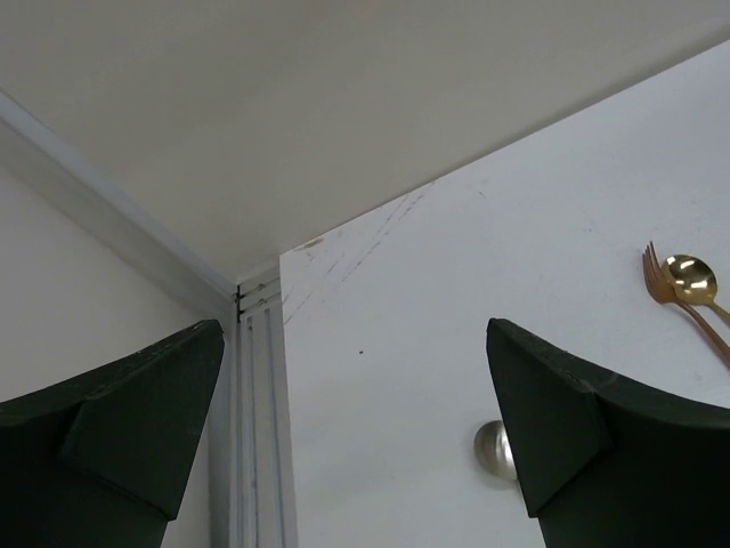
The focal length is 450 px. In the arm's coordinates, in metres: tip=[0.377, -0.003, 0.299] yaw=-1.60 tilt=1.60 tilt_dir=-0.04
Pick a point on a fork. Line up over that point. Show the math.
Fork: at (659, 288)
Going straight down, the gripper lands at: (512, 519)
Error right in the picture ≈ 0.166 m
Error up in the picture ≈ 0.165 m
Picture right, in the arm's axes = (cos(yaw), sin(yaw)) = (cos(-1.60), sin(-1.60)) = (-0.029, -1.000)
Picture up, in the arm's axes = (-sin(yaw), cos(yaw)) = (1.000, -0.029)
Move = error right · picture right + error up · picture up = 0.166 · (-0.029, -1.000) + 0.165 · (1.000, -0.029) = (0.160, -0.171) m
Goal = tip + move = (0.377, -0.003) + (0.160, -0.171) = (0.537, -0.174) m
Length of the move = √(0.160² + (-0.171)²) = 0.234 m
Lined up before moving (within 0.02 m)? 0.234 ≥ 0.02, so no
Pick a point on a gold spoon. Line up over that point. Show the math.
Gold spoon: at (692, 280)
Going straight down, the gripper lands at: (512, 519)
Error right in the picture ≈ 0.189 m
Error up in the picture ≈ 0.160 m
Picture right, in the arm's axes = (cos(yaw), sin(yaw)) = (cos(-1.60), sin(-1.60)) = (-0.029, -1.000)
Picture up, in the arm's axes = (-sin(yaw), cos(yaw)) = (1.000, -0.029)
Move = error right · picture right + error up · picture up = 0.189 · (-0.029, -1.000) + 0.160 · (1.000, -0.029) = (0.155, -0.194) m
Goal = tip + move = (0.377, -0.003) + (0.155, -0.194) = (0.532, -0.197) m
Length of the move = √(0.155² + (-0.194)²) = 0.248 m
Lined up before moving (within 0.02 m)? 0.248 ≥ 0.02, so no
